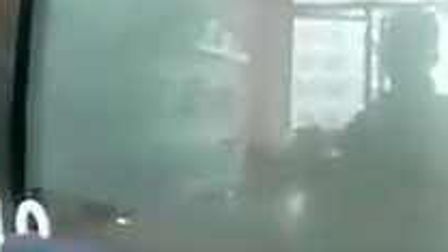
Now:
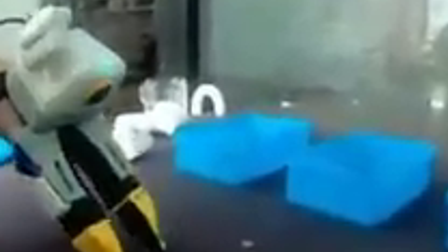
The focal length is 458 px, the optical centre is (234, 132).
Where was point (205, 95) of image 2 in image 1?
[29, 212]
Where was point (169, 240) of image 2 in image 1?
out of view
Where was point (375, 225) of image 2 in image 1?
out of view
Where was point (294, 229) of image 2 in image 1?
out of view
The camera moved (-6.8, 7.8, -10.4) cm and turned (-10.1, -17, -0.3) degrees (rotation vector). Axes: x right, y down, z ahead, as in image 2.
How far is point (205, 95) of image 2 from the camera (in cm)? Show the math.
Same point in image 1: (29, 212)
Lens distortion: too large to triangulate
Depth ≈ 103.0 cm
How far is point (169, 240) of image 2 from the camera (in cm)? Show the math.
Same point in image 1: out of view, so can't triangulate
Depth ≈ 39.2 cm
